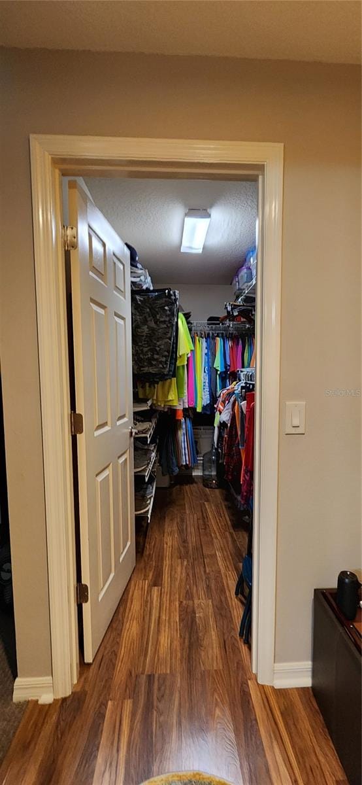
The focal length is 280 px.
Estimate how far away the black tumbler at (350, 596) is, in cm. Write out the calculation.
Edges: (349, 571), (347, 620)
Physical size ≈ 17.8 cm
Size in pixels = √((349 − 347)² + (620 − 571)²) = 49 px
Depth = focal length × physical size / size in pixels = 280 × 17.8 / 49 = 101.7 cm
